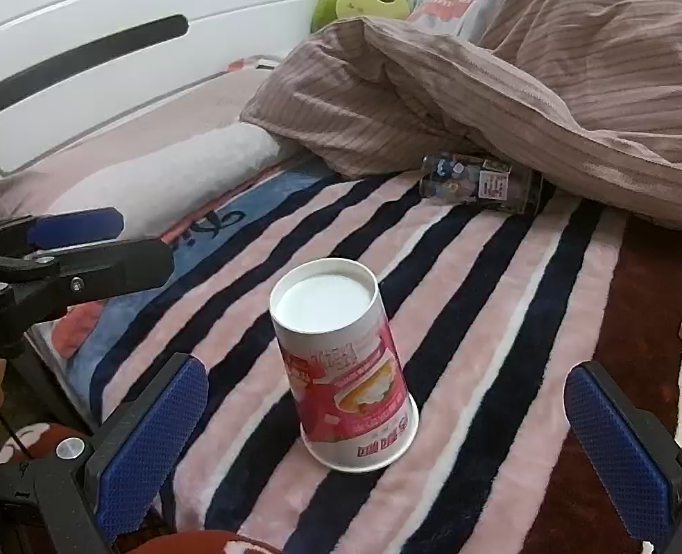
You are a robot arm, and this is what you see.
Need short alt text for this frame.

Pink and white cup on striped bedding

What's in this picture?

A pink and white cup stands upside down on a striped blanket on a bed, with blue-padded gripper fingers around it, a clear container lying behind and a rumpled cover at the back.

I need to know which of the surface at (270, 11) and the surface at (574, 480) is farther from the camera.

The surface at (270, 11).

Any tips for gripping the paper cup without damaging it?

Grip the sides gently, don't crush

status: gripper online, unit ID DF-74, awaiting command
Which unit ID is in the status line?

DF-74

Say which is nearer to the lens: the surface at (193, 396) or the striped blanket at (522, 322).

The surface at (193, 396).

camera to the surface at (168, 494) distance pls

About 28.4 centimetres.

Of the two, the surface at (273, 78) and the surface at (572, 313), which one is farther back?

The surface at (273, 78).

